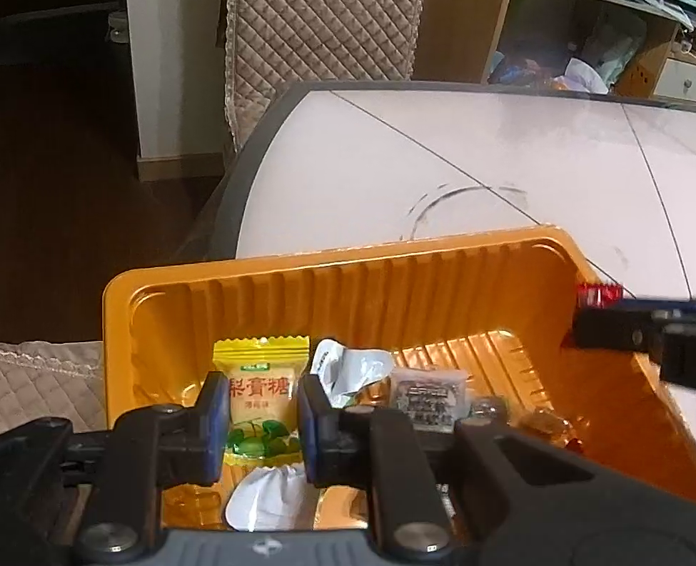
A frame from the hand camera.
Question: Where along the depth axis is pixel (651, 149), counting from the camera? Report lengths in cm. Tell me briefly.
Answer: 58.3 cm or so.

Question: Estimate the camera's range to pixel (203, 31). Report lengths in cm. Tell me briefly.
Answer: About 121.7 cm.

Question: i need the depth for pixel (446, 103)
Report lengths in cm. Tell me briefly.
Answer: It's 54.6 cm away.

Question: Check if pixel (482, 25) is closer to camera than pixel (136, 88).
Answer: Yes

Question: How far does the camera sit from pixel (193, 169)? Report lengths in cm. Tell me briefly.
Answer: Around 152.5 cm.

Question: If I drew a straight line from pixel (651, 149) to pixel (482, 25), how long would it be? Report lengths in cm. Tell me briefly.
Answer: Close to 58.6 cm.

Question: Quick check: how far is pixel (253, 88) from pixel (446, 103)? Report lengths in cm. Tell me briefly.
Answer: Best guess: 67.3 cm.

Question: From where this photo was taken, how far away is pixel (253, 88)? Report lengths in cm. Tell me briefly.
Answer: Around 109.5 cm.

